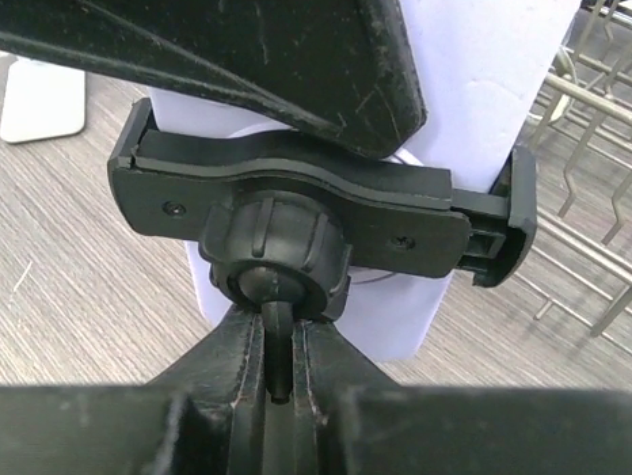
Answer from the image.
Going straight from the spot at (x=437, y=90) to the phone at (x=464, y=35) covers 0.011 m.
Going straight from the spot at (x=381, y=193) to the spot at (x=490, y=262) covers 0.033 m.
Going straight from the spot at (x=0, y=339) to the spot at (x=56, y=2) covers 0.291 m.
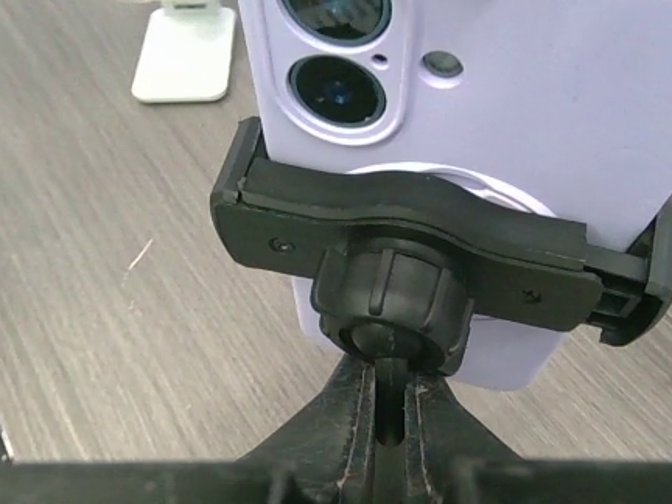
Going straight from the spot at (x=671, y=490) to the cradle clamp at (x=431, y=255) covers 0.080 m.
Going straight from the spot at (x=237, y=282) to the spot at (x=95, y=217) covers 0.105 m.
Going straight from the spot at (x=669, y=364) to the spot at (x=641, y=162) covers 0.268 m.
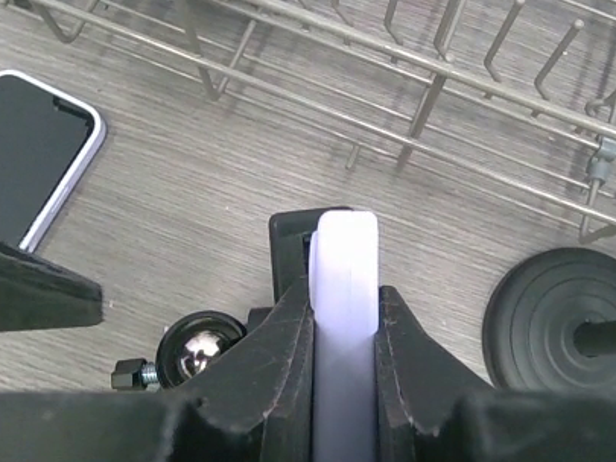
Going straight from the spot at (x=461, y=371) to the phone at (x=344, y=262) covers 0.033 m.
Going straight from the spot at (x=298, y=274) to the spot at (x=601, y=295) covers 0.249 m.
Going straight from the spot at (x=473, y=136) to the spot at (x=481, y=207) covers 0.047 m.
